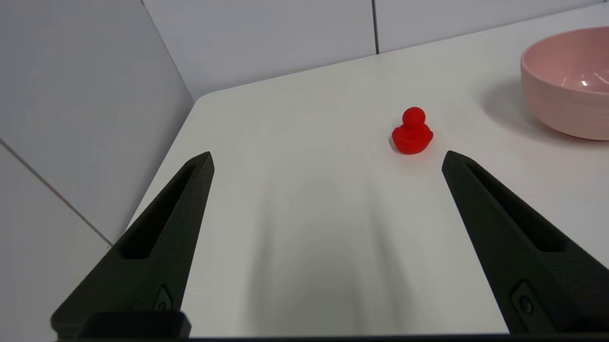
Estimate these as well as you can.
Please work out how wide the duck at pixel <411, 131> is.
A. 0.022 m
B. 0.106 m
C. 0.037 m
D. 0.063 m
C
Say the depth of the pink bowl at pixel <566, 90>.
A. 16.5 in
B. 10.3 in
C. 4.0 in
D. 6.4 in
B
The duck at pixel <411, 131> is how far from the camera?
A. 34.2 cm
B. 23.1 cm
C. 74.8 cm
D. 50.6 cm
A
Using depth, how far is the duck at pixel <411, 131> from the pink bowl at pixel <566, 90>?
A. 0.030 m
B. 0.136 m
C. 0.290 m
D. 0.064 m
B
